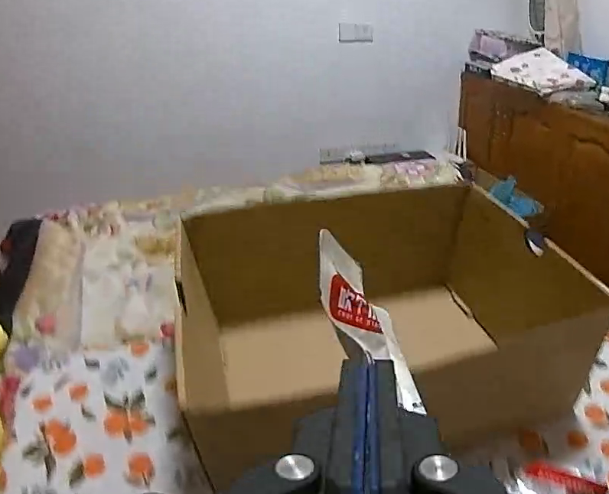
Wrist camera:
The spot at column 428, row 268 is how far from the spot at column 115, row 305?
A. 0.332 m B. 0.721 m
B
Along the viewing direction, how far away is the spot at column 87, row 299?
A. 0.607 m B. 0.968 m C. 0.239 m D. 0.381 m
B
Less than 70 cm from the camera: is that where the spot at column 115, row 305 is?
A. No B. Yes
A
